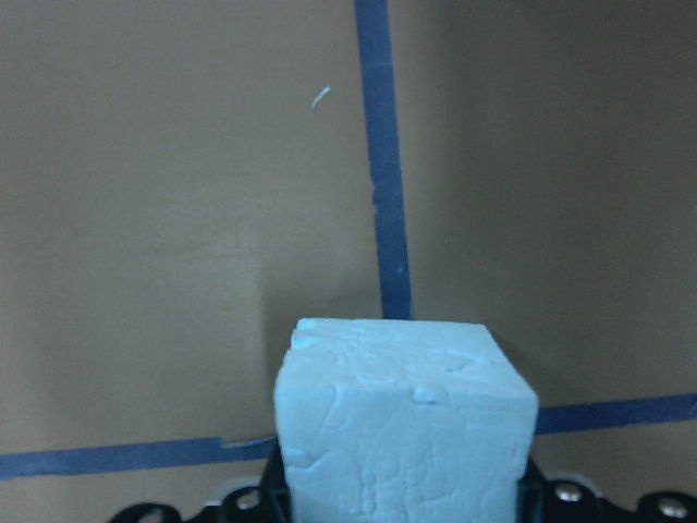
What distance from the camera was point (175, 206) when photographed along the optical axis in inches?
6.40

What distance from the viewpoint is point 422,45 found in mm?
154

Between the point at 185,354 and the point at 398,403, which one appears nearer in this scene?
the point at 398,403

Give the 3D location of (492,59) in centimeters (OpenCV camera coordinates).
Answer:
(4.3, -6.2, 15.5)

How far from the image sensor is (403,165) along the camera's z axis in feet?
0.525

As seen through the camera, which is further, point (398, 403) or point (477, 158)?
point (477, 158)

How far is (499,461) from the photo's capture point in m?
0.114

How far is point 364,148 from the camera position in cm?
15.9

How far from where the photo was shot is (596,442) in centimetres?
17.6

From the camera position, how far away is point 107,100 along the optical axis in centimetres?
15.7

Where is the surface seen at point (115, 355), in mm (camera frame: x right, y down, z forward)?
(-80, 31, 171)

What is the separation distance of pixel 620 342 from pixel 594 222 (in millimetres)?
42

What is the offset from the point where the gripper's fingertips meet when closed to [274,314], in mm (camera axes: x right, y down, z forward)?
(-38, -40, 8)

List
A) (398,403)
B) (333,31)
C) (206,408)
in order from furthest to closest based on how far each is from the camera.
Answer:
1. (206,408)
2. (333,31)
3. (398,403)

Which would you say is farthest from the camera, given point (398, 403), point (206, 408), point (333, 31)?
point (206, 408)

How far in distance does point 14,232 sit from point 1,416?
66mm

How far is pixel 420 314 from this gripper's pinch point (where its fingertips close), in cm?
4.3

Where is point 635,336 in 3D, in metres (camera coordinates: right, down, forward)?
(0.095, 0.024, 0.170)

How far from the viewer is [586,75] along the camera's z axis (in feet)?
0.510

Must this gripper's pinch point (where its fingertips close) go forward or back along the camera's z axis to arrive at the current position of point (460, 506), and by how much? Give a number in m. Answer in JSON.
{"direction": "back", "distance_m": 0.049}

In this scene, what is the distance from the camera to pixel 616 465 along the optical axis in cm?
17.8

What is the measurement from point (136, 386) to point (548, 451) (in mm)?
145

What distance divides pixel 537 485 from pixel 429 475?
0.076ft

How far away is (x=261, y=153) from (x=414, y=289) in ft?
0.216

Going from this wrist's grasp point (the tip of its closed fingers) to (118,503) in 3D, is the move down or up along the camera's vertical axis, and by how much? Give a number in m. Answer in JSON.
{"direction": "down", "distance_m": 0.029}

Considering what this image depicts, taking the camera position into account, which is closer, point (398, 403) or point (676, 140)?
point (398, 403)
